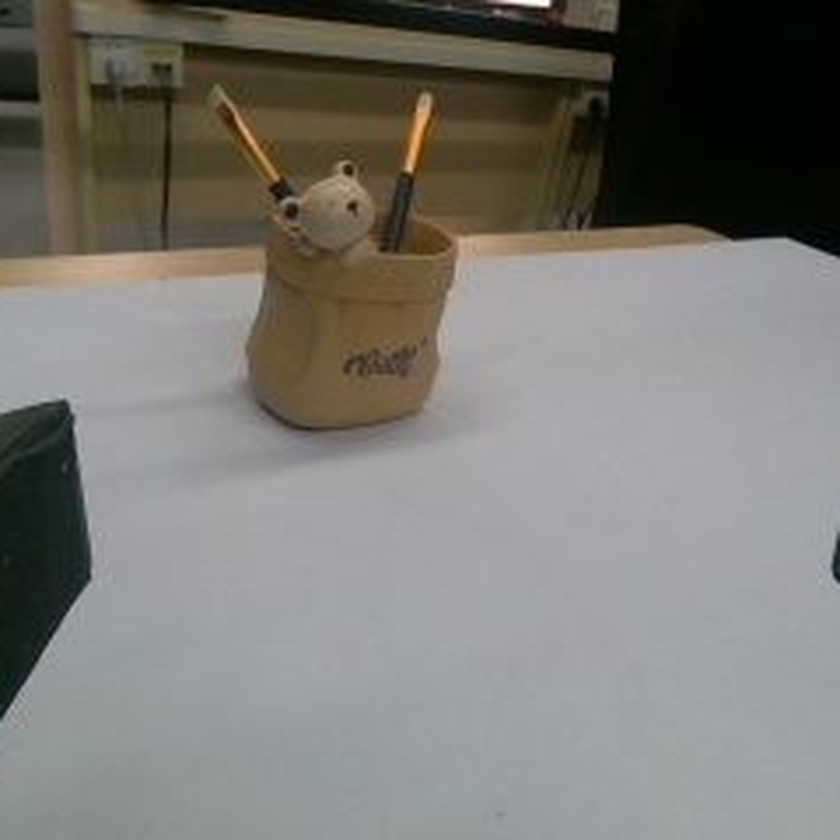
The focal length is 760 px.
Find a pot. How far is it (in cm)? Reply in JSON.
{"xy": [348, 323], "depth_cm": 29.4}
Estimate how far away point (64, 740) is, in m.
0.184
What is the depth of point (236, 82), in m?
1.546
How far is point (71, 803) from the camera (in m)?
0.171
